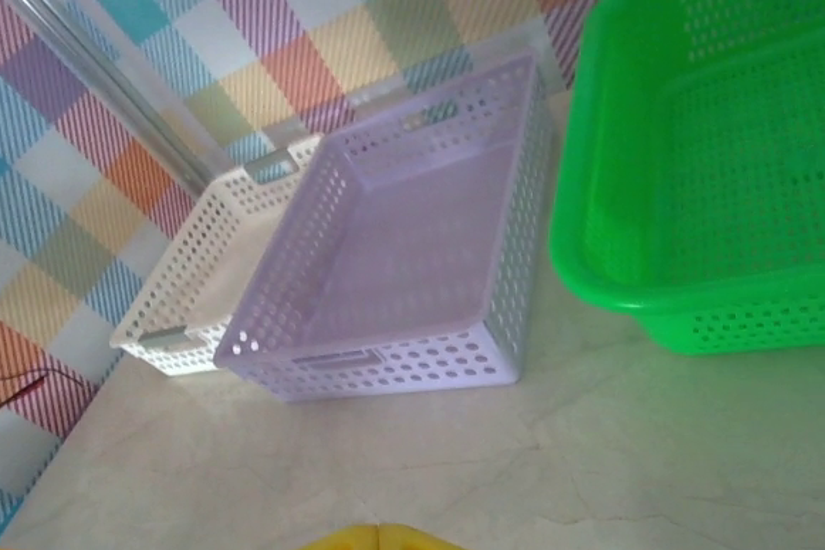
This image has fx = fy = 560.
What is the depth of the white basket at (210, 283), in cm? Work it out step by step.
Physical span ≈ 30.2 cm
Edges: (156, 367), (263, 158)
Span in pixels = sqrt((263 - 156)^2 + (367 - 158)^2) = 235 px
Distance from the camera = focal length * physical span / span in pixels = 560 * 30.2 / 235 = 72.0 cm
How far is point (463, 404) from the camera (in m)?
0.411
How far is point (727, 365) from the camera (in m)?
0.324
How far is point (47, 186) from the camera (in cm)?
76.6
